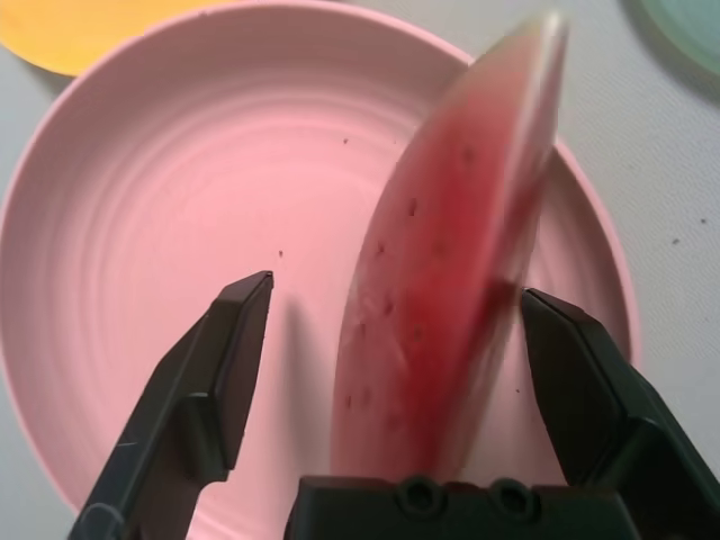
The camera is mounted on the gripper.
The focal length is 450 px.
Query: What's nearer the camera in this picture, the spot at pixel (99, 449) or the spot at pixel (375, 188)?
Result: the spot at pixel (375, 188)
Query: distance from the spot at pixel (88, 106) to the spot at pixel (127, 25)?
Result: 3.0 cm
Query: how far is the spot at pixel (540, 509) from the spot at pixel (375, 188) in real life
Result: 8.9 cm
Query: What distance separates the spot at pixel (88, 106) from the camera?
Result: 12.8 cm
